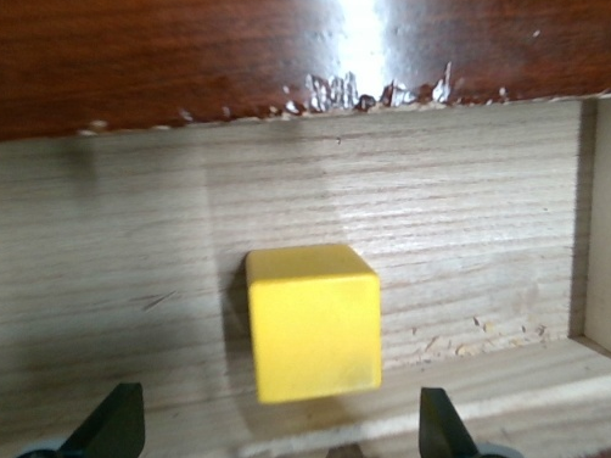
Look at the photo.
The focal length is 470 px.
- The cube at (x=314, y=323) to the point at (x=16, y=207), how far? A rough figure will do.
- Around 14 cm, point to point.
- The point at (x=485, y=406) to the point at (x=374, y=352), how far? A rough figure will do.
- Around 8 cm, point to point.
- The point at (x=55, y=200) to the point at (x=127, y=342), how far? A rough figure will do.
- Around 7 cm, point to point.
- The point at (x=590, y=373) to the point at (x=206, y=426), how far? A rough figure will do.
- Around 19 cm, point to point.
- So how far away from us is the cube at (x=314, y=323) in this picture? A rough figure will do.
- Estimated at 17 cm.
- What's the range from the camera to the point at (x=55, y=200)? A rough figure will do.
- Approximately 20 cm.
